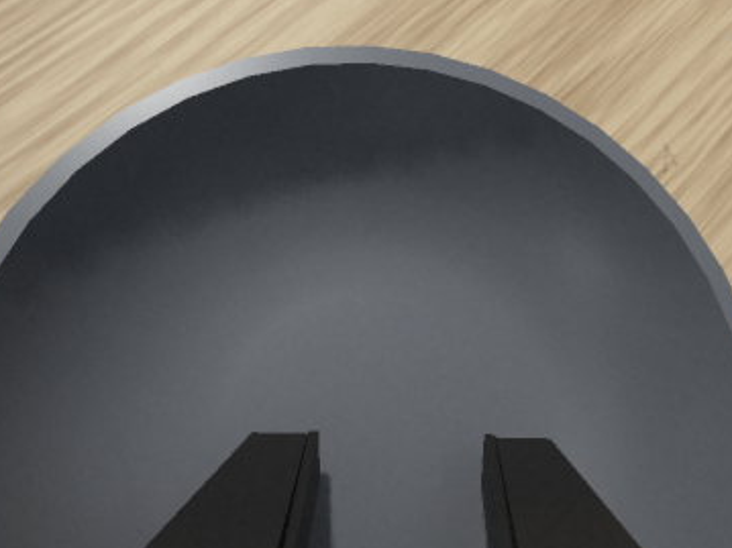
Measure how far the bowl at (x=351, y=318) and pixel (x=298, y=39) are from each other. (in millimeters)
54 millimeters

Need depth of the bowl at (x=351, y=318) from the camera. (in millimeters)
127 millimeters

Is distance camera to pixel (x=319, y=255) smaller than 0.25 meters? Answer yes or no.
Yes

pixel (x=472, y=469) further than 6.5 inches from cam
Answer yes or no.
No

